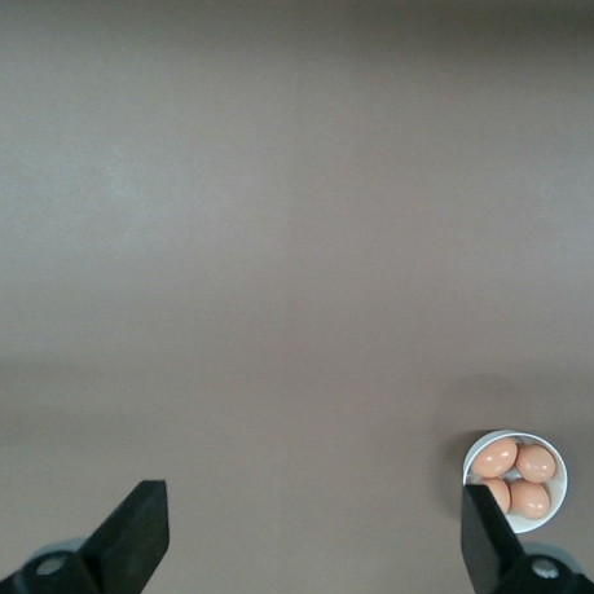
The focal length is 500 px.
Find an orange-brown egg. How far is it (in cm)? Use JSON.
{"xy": [528, 497], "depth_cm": 56.3}
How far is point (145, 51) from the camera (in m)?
0.55
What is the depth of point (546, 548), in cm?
61.8
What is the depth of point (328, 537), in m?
0.61
